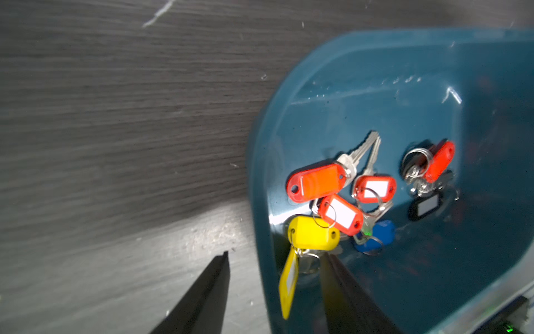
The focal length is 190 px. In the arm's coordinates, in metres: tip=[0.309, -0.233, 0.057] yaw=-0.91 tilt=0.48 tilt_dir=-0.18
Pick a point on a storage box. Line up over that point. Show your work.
Storage box: at (375, 86)
Going straight down, the gripper lands at: (269, 268)
Offset right in the picture ≈ 0.100 m
Offset up in the picture ≈ 0.097 m
Picture right, in the arm's axes = (cos(yaw), sin(yaw)) = (cos(-0.91), sin(-0.91)) = (0.614, -0.790)
Picture up, in the arm's axes = (-sin(yaw), cos(yaw)) = (0.790, 0.614)
Move = offset right * picture right + offset up * picture up = 0.100 * (0.614, -0.790) + 0.097 * (0.790, 0.614) = (0.138, -0.019) m
Goal = tip + move = (0.309, -0.233) + (0.138, -0.019) = (0.447, -0.252) m
Length of the move = sqrt(0.138^2 + (-0.019)^2) = 0.139 m
Lined up to begin with (within 0.02 m)? 0.139 >= 0.02, so no
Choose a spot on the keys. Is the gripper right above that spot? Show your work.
Keys: at (340, 199)
Going straight down, the gripper lands at: (269, 268)
Offset right in the picture ≈ 0.071 m
Offset up in the picture ≈ 0.016 m
Picture right, in the arm's axes = (cos(yaw), sin(yaw)) = (cos(-0.91), sin(-0.91)) = (0.614, -0.790)
Picture up, in the arm's axes = (-sin(yaw), cos(yaw)) = (0.790, 0.614)
Move = offset right * picture right + offset up * picture up = 0.071 * (0.614, -0.790) + 0.016 * (0.790, 0.614) = (0.056, -0.046) m
Goal = tip + move = (0.309, -0.233) + (0.056, -0.046) = (0.365, -0.279) m
Length of the move = sqrt(0.056^2 + (-0.046)^2) = 0.072 m
Lined up (within 0.02 m)? 0.072 >= 0.02, so no
